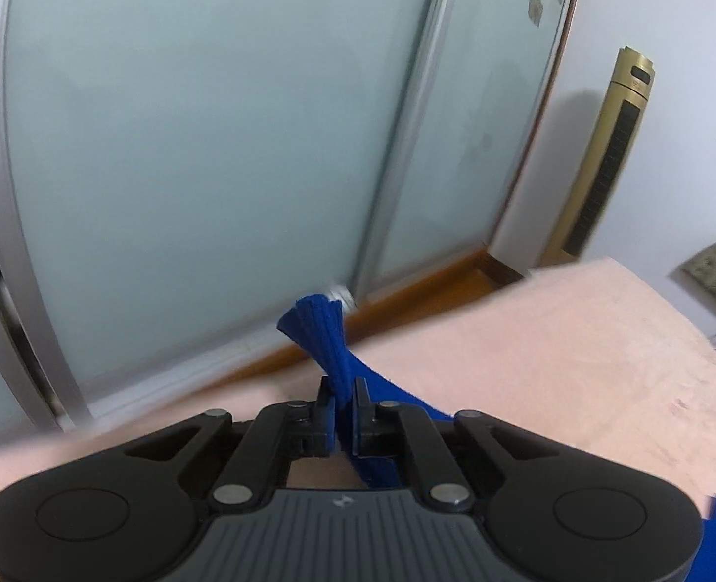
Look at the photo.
Between pixel column 55, row 162 and pixel column 179, row 223, what's closest to the camera?
=> pixel column 55, row 162
Give me the depth of pixel column 194, row 577.
=> Depth: 38mm.
Pixel column 385, row 193 closer than pixel column 567, row 313? Answer yes or no.
=> no
Tell me whether pixel column 335, row 337 is closer to the camera than pixel column 210, row 571. Answer yes or no.
=> no
